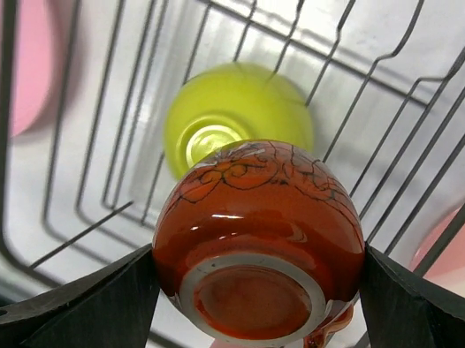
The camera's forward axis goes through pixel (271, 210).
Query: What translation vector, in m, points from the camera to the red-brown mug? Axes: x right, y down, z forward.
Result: (-0.004, 0.010, 0.106)
